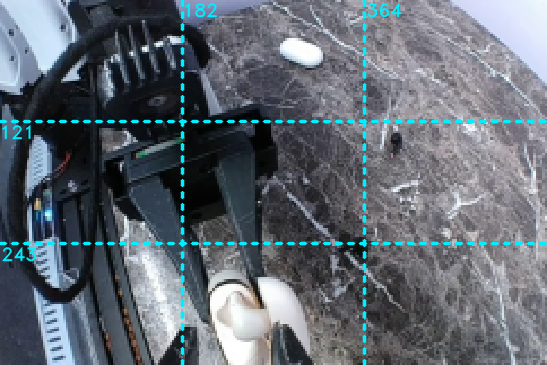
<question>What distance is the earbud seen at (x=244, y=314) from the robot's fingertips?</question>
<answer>3.3 centimetres</answer>
